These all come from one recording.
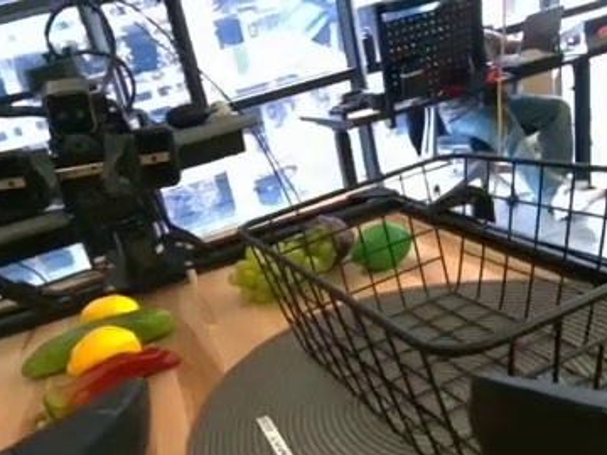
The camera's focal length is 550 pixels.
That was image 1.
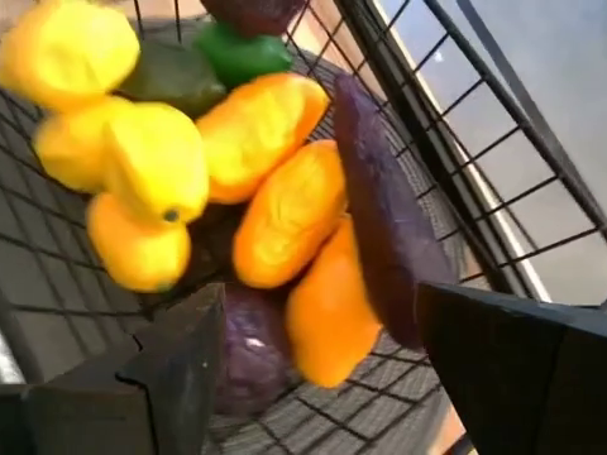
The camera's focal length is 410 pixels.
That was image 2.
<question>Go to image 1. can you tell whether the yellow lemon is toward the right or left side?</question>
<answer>left</answer>
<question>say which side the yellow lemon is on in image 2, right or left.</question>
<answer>left</answer>
